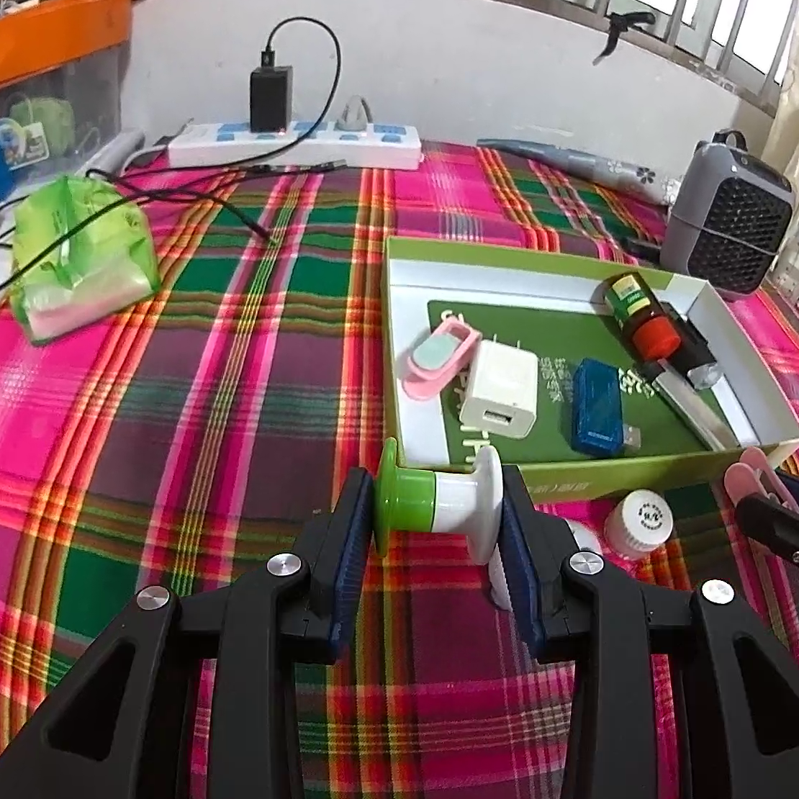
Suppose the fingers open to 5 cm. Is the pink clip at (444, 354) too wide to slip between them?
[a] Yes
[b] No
[b]
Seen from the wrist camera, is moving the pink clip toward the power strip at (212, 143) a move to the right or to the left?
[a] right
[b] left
[b]
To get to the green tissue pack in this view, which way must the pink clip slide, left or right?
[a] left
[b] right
[a]
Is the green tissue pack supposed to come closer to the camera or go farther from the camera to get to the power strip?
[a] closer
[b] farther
[b]
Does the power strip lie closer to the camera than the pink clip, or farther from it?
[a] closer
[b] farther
[b]
